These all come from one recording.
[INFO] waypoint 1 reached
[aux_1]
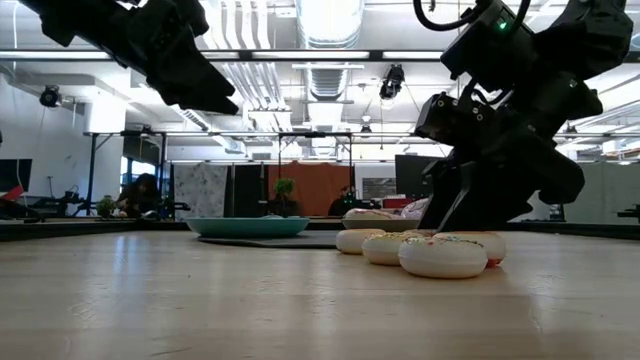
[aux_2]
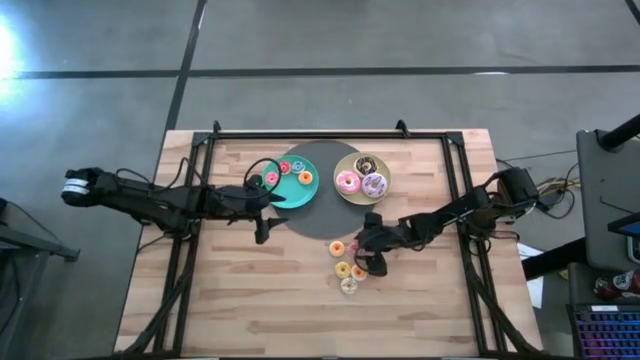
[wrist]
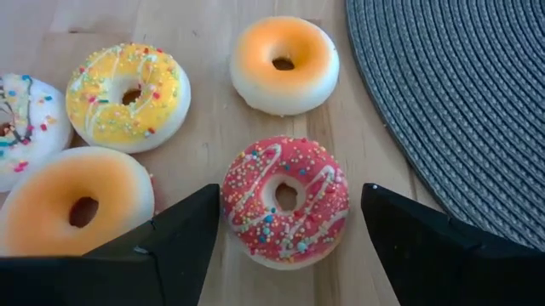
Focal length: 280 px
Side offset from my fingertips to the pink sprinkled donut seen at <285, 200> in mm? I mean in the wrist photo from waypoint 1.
5 mm to the left
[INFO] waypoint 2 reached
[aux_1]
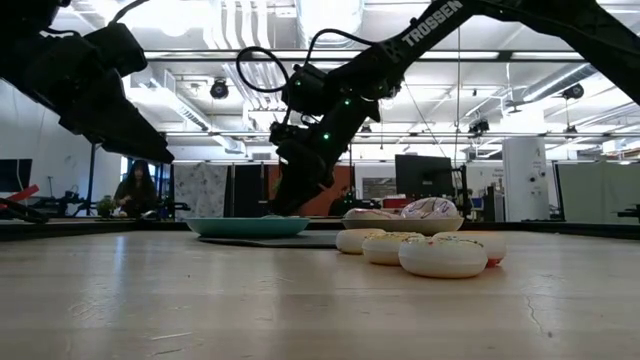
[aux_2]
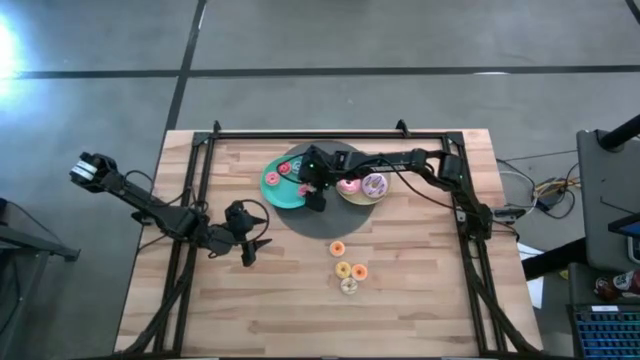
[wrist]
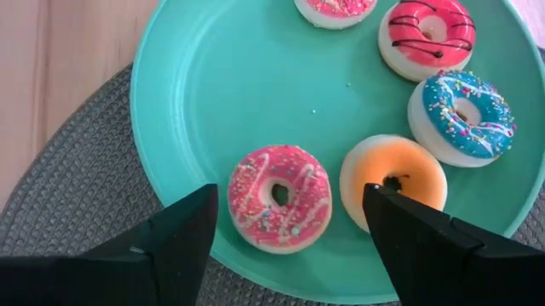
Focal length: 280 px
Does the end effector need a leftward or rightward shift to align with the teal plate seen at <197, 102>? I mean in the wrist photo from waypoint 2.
left
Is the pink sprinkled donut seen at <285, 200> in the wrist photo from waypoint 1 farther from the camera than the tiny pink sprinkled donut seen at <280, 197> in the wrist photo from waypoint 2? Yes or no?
no
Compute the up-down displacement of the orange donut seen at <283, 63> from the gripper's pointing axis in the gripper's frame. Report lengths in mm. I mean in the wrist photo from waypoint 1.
49 mm up
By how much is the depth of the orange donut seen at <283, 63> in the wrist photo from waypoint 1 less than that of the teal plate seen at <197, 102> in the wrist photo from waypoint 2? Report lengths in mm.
25 mm
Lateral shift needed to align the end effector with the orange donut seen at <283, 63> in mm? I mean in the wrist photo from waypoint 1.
5 mm to the left
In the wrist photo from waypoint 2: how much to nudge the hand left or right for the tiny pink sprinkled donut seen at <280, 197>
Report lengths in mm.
6 mm to the left
